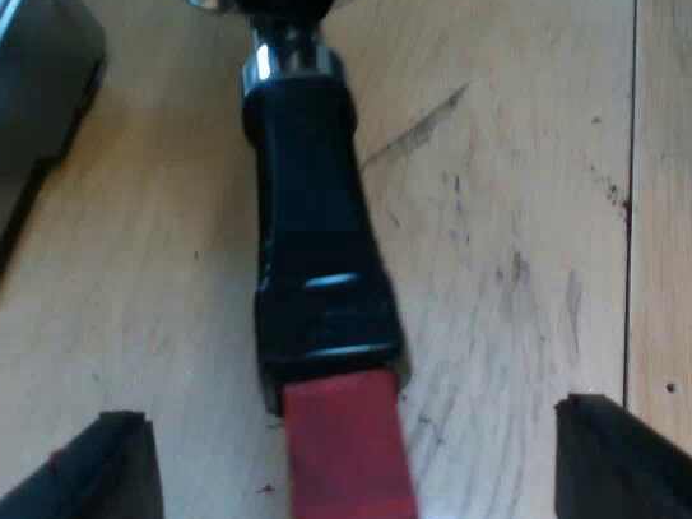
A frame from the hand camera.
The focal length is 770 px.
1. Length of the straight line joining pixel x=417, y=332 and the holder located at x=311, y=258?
~15.9 centimetres
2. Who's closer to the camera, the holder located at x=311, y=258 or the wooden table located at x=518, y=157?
the holder
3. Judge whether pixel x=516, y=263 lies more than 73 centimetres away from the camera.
no
